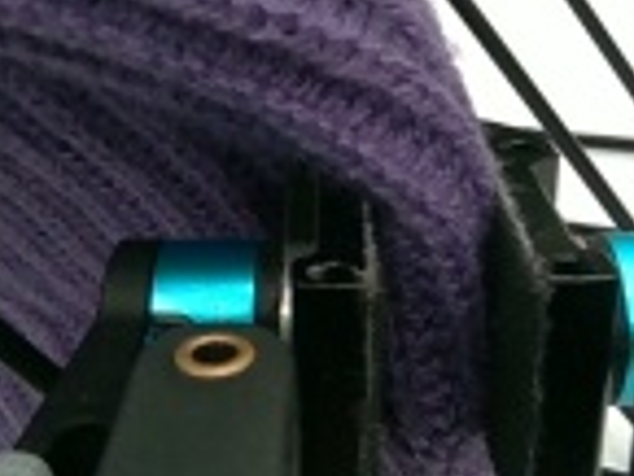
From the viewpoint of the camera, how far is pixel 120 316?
80mm

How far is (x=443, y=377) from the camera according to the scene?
0.289ft

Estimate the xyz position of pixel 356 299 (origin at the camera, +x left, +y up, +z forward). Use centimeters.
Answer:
(-0.3, -0.5, 7.7)

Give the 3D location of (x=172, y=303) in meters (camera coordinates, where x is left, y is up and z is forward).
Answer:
(0.012, -0.005, 0.081)

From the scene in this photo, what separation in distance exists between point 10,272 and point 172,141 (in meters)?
0.024

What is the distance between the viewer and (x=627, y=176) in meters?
0.242

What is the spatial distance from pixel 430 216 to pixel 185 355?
0.085ft

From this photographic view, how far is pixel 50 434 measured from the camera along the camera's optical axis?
0.068 meters

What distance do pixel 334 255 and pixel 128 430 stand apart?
25mm

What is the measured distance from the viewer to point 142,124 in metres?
0.081

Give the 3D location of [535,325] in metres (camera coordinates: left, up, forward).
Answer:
(-0.018, -0.007, 0.079)

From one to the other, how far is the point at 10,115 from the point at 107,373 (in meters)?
0.024

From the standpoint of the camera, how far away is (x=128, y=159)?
0.084 m

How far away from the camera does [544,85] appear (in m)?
0.274

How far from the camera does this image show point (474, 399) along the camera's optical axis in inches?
3.58

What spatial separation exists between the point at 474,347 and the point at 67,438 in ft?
0.125

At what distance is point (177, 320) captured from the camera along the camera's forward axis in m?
0.080
